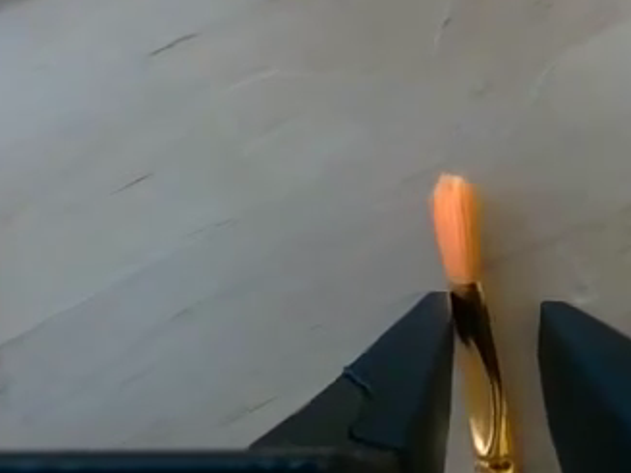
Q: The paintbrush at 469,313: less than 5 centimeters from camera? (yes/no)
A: No.
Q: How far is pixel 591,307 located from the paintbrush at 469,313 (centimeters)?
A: 1.6 centimeters.
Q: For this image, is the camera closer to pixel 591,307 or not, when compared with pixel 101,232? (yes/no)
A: Yes.
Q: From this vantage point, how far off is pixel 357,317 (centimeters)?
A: 9.2 centimeters.
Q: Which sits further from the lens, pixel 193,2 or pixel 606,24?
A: Pixel 193,2.
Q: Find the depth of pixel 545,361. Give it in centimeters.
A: 8.1 centimeters.
